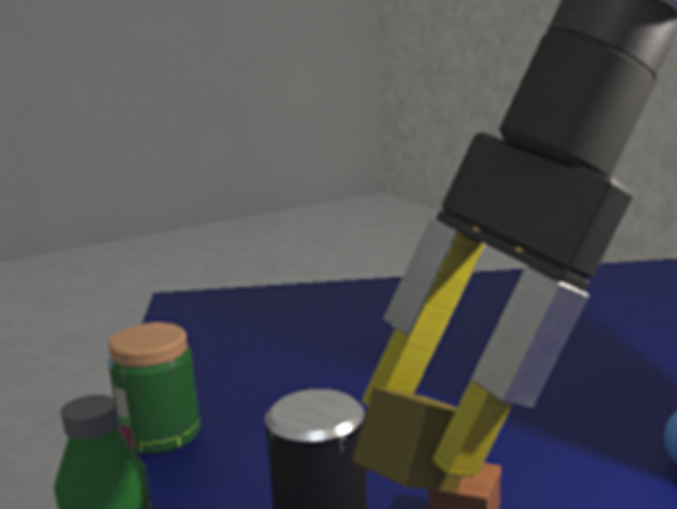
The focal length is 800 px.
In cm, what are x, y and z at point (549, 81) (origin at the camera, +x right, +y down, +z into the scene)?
(10.5, -8.5, 39.0)

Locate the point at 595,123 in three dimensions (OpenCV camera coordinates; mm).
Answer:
(126, -64, 383)

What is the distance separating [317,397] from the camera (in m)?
0.549

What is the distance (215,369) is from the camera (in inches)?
34.58

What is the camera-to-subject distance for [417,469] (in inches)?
16.05

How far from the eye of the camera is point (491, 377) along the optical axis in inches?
15.38

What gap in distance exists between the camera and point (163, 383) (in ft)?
2.282

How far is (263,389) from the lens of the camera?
827mm

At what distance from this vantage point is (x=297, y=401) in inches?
21.46

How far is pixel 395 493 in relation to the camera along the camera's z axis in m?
0.640

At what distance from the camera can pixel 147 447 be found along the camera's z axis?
0.711 m
